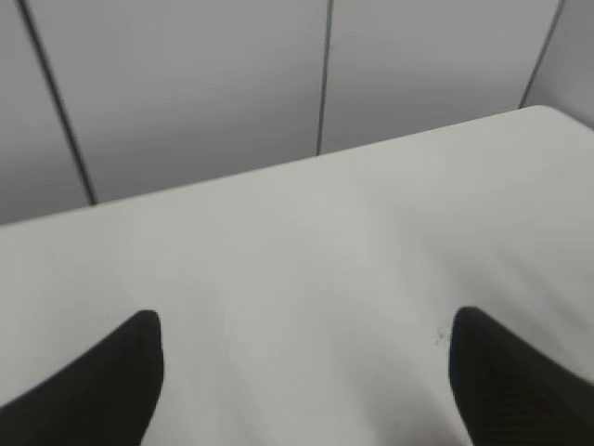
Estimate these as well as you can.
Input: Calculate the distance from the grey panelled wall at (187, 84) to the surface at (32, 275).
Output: About 269 mm, straight-line.
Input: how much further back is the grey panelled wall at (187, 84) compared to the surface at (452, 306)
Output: My estimate is 131 mm.
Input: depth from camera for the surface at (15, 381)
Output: About 358 mm from the camera.
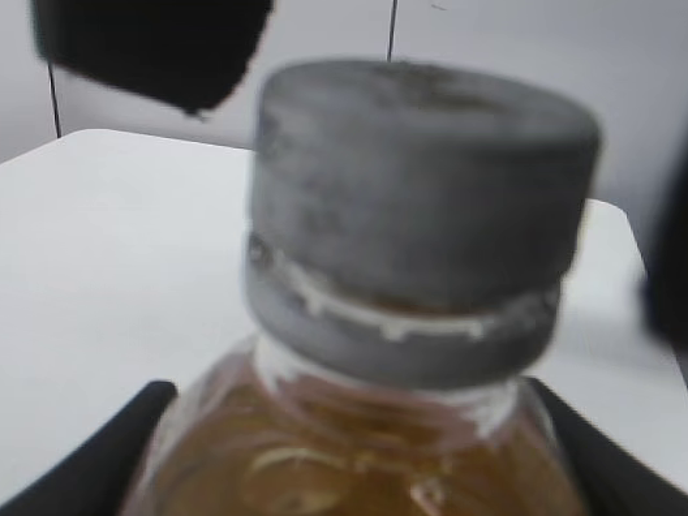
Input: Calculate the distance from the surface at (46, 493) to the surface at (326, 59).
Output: About 448 mm, straight-line.
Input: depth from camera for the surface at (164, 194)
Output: About 456 mm from the camera.
